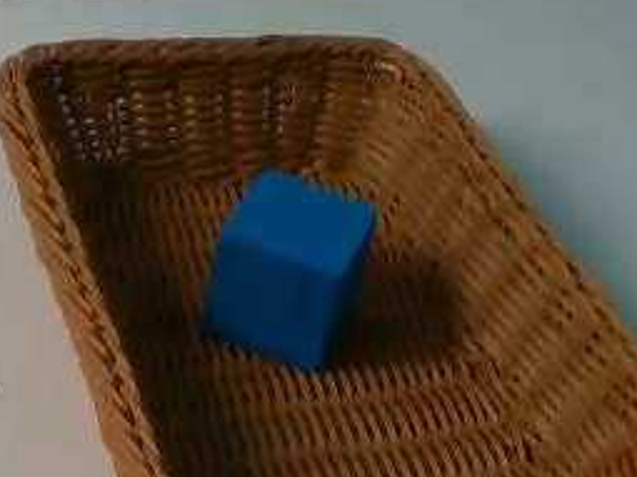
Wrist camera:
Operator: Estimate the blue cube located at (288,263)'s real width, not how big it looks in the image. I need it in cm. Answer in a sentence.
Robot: The blue cube located at (288,263) measures 5.4 centimetres across.
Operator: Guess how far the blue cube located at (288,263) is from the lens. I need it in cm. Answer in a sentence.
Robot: The camera is separated from the blue cube located at (288,263) by 56.1 centimetres.
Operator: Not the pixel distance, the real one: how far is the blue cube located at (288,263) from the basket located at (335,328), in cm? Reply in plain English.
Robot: Straight-line distance, the blue cube located at (288,263) to the basket located at (335,328): 3.6 centimetres.
